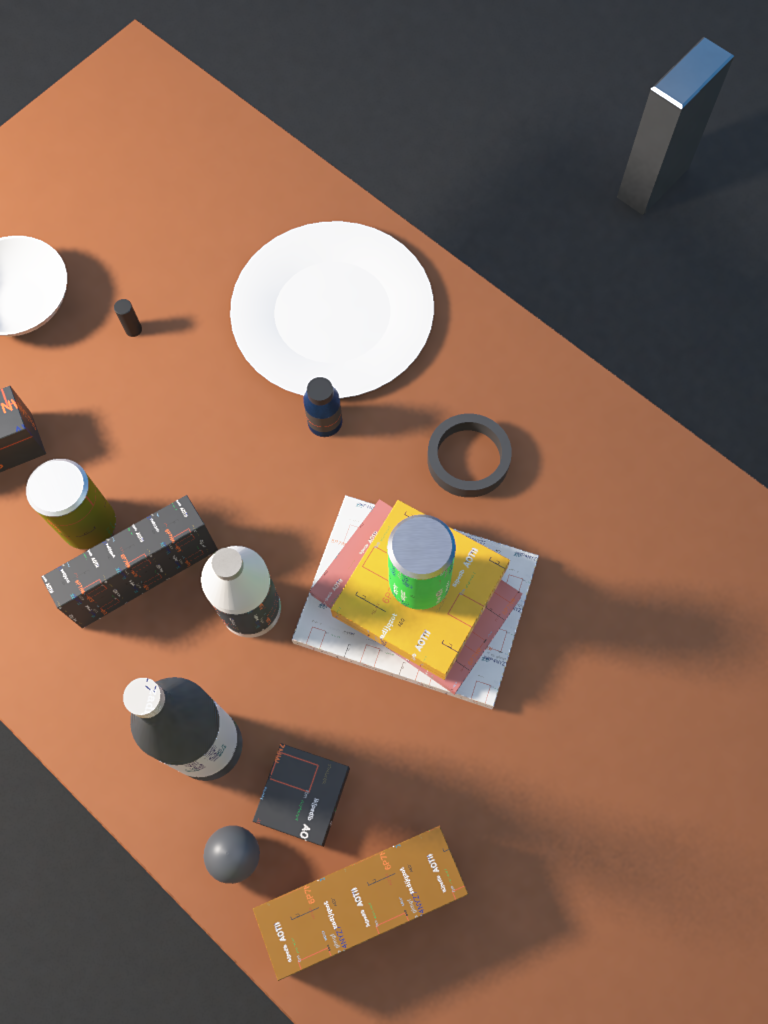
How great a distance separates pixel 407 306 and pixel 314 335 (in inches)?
4.82

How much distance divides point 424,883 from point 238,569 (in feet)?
1.159

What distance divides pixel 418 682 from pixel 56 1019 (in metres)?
0.982

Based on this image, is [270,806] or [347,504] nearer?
[270,806]

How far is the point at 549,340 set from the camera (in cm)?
127.3

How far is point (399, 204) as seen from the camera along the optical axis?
2154 mm

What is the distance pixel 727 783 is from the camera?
108.6 centimetres

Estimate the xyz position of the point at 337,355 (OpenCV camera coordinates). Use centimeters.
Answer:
(-5.8, -19.4, 126.6)

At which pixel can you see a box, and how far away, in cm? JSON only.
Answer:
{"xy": [301, 794], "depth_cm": 106.2}

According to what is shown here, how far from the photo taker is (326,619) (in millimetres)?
1133

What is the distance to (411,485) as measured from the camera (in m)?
1.209

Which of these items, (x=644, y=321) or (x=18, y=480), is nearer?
(x=18, y=480)

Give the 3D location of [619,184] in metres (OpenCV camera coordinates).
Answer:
(0.500, -0.695, 2.163)

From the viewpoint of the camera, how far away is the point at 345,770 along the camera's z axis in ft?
3.509

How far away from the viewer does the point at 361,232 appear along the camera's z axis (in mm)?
1317

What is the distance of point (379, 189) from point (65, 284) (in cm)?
106.6

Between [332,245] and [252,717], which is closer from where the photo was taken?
[252,717]

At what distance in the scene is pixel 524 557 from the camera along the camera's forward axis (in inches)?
45.43
